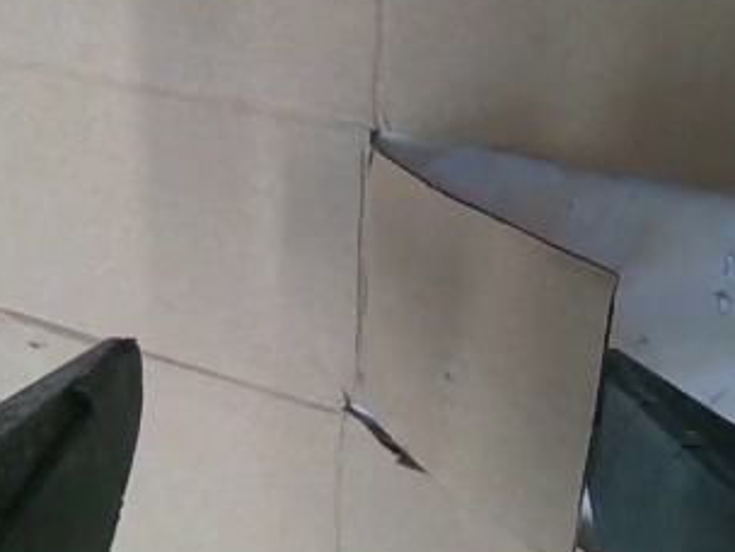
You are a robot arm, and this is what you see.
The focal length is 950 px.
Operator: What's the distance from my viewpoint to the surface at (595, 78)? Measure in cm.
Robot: 14.5 centimeters
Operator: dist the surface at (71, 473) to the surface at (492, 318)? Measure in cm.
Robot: 7.4 centimeters
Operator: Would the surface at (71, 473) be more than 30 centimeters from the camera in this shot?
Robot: No
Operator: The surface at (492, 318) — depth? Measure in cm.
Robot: 16.1 centimeters
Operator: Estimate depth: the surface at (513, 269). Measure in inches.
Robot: 6.1 inches
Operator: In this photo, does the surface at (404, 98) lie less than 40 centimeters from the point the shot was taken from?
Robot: Yes
